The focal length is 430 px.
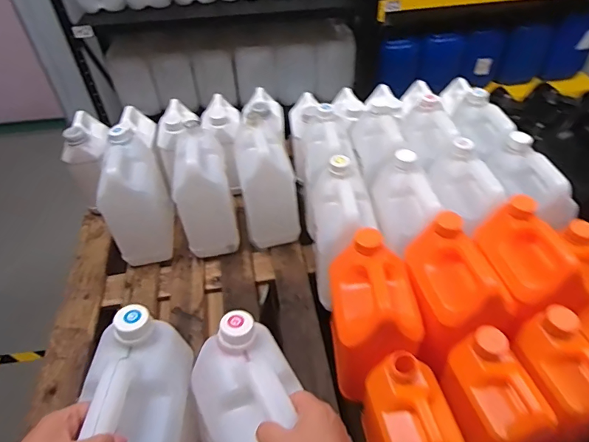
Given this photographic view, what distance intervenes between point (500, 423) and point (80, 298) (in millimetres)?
920

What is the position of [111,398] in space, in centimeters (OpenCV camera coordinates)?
(-17.9, 17.3, 41.9)

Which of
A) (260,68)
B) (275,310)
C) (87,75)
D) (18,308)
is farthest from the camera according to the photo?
(260,68)

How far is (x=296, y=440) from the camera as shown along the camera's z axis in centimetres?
37.9

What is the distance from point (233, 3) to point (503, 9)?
148.9cm

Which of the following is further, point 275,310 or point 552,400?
point 275,310

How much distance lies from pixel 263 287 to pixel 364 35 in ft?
6.18

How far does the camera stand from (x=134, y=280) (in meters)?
1.06

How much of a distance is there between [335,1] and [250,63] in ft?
1.91

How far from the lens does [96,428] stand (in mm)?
393

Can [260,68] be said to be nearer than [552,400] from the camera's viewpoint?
No

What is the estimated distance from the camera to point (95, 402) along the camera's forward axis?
1.359ft

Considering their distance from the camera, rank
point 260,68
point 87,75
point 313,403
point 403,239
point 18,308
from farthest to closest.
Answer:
point 260,68, point 87,75, point 18,308, point 403,239, point 313,403

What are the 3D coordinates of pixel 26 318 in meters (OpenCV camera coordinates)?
(-1.219, 0.446, 1.948)

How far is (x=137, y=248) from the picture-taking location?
1074 mm

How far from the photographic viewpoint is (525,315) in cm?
69.0

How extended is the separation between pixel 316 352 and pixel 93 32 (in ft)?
6.75

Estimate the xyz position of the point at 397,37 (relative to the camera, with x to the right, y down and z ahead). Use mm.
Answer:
(579, -1031, 2402)

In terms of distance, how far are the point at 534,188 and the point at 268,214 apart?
1.861ft

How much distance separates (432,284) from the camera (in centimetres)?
71.4

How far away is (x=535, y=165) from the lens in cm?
86.2

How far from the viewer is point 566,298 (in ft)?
2.19

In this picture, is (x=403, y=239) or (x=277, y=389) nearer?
(x=277, y=389)
